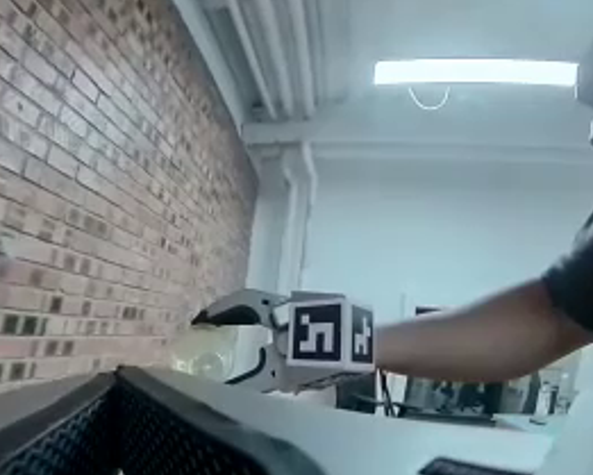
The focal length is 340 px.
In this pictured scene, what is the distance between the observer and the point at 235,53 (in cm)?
219.4

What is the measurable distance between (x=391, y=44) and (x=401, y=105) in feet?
1.474

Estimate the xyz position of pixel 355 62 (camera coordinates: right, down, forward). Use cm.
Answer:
(50.5, -123.5, 250.0)

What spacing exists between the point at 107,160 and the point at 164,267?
0.610m

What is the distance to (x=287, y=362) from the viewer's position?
34.2 cm

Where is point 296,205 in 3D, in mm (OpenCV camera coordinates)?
(4, -260, 2979)

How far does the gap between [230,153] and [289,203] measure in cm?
84.0

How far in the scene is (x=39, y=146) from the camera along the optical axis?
607 mm

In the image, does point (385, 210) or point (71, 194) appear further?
point (385, 210)

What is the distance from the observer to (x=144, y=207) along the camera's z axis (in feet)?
3.795

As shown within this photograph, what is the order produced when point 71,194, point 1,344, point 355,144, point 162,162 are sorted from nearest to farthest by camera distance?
point 1,344, point 71,194, point 162,162, point 355,144

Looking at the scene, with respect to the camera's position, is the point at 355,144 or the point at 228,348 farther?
the point at 355,144

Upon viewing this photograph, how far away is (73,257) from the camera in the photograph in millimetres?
784

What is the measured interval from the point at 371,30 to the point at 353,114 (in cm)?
60.0

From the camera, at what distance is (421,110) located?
2588mm

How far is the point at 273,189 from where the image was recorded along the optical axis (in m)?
3.288

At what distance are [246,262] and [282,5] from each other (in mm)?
2031

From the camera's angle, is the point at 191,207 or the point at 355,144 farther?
the point at 355,144

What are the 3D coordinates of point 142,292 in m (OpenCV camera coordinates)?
(-0.554, 0.220, 1.202)

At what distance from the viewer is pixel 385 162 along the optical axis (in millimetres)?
3128

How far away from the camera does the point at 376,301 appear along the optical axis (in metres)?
2.883

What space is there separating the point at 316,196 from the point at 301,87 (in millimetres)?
1043

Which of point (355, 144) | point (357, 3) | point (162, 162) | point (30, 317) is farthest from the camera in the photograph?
point (355, 144)
